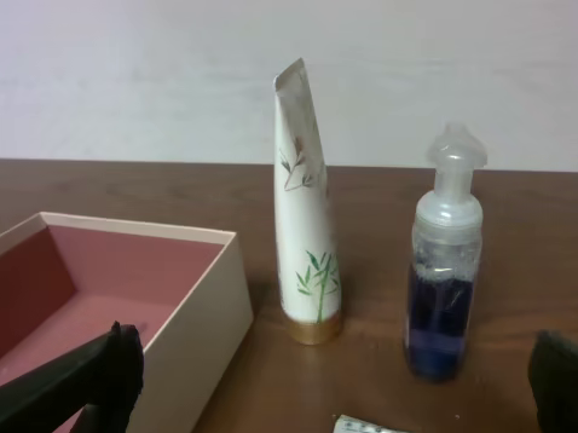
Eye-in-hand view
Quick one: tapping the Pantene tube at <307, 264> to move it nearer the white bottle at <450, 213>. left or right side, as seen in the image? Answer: Left
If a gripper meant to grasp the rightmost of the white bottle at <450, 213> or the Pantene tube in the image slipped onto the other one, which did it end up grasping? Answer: The Pantene tube
